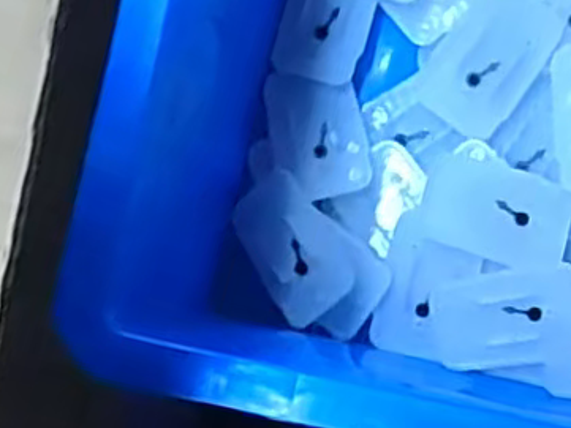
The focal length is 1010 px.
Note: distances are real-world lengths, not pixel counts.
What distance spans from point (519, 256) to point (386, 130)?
0.289ft

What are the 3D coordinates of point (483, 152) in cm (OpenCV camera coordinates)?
(9.2, -2.9, 46.7)

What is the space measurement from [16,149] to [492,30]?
0.282 meters

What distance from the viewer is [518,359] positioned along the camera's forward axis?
1.488 feet

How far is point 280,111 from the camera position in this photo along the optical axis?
49.5 centimetres

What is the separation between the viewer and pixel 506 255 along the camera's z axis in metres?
0.459

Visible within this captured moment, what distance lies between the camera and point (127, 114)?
1.226 feet

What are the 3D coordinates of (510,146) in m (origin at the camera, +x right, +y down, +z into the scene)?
(0.107, -0.033, 0.473)

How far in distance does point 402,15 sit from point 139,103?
0.524ft

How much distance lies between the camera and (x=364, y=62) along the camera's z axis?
0.490 metres

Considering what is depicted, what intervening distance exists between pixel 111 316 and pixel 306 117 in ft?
0.532

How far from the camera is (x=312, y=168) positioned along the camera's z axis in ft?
1.589

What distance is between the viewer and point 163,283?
426mm

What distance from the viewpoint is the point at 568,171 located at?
462 millimetres

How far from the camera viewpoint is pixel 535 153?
47.0cm

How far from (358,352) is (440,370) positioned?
0.131 feet

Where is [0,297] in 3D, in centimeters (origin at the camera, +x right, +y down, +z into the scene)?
(-6.6, 2.0, 24.7)

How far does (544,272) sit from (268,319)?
133 millimetres
